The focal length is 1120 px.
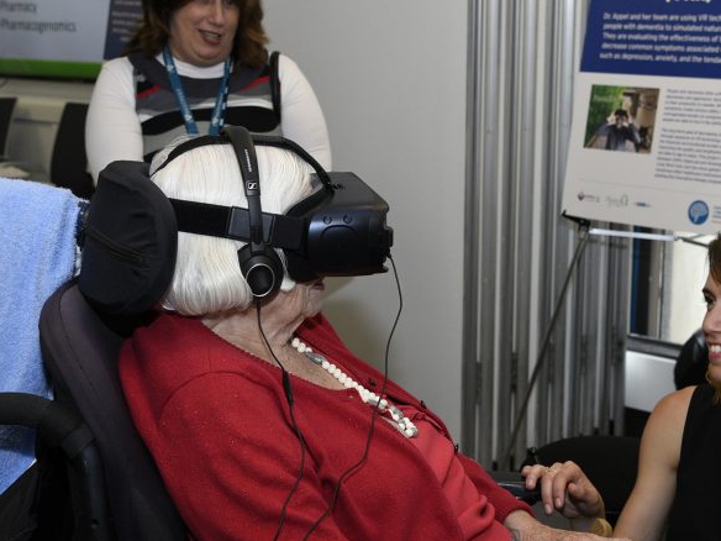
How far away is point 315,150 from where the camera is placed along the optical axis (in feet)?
9.41

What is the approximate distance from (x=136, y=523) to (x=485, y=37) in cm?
249

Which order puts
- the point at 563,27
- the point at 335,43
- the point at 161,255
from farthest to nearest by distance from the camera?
the point at 335,43, the point at 563,27, the point at 161,255

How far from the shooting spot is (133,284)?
1.26m

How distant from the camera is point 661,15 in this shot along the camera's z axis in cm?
306

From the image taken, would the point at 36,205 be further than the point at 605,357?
No

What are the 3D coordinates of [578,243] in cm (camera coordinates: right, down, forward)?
(67, -8, 341)

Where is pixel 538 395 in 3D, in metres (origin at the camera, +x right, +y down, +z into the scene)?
(0.58, 0.41, 3.60)

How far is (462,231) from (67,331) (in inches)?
101

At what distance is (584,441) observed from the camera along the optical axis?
2219 millimetres

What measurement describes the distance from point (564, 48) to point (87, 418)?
2424 mm

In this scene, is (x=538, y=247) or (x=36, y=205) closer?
(x=36, y=205)

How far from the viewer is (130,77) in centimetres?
277

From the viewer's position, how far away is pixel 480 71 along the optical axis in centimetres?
350

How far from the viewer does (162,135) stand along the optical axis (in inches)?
109

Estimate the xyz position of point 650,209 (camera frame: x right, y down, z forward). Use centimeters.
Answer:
(81, -17, 307)

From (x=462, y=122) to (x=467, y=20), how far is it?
340 millimetres

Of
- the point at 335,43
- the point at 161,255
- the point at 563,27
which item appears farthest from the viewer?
the point at 335,43

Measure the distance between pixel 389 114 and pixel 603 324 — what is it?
1085 mm

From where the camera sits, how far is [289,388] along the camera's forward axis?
1.35 meters

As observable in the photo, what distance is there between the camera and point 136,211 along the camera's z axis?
1263 mm

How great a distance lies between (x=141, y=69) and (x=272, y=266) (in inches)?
63.2

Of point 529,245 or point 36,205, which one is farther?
point 529,245
